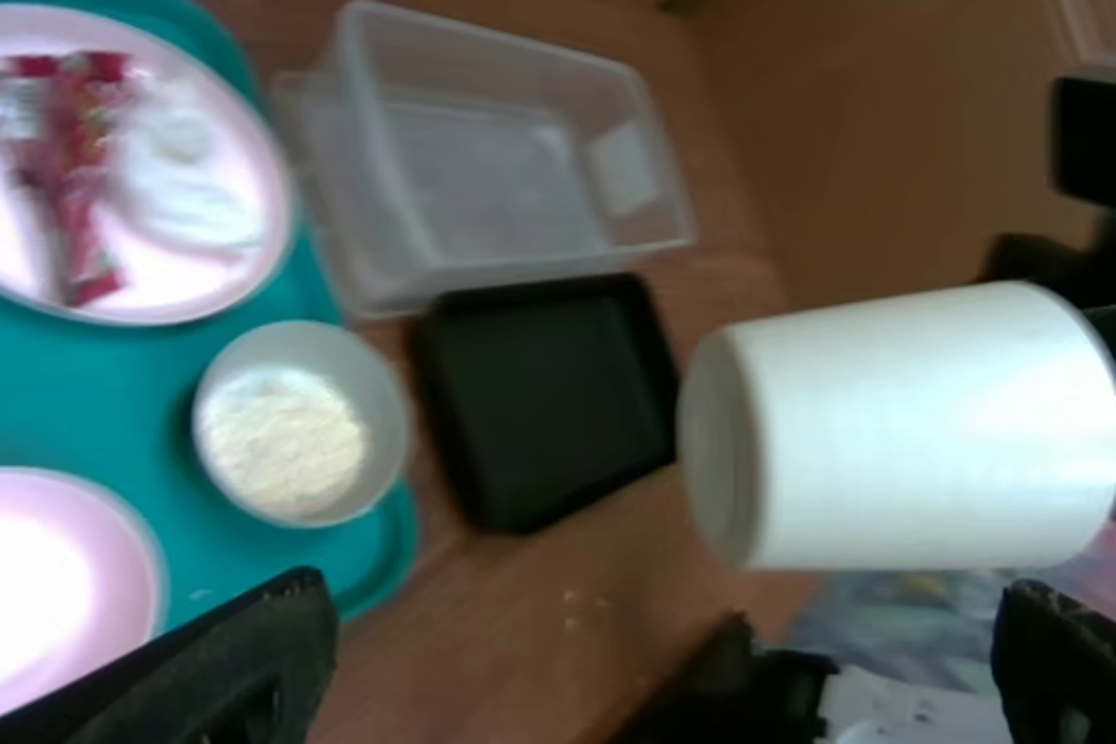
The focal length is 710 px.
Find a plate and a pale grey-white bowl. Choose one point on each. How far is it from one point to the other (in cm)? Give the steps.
Plate: at (188, 286), depth ≈ 41.1 cm
Pale grey-white bowl: at (318, 349), depth ≈ 43.6 cm
Difference in the image plane ≈ 7.5 cm
Depth difference = 43.6 - 41.1 = 2.5 cm
Straight-line distance = sqrt(difference in the image plane^2 + depth difference^2) = sqrt(7.5^2 + 2.5^2) = 7.9 cm
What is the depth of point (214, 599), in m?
0.379
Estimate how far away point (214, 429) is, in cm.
39.3
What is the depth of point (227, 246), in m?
0.433
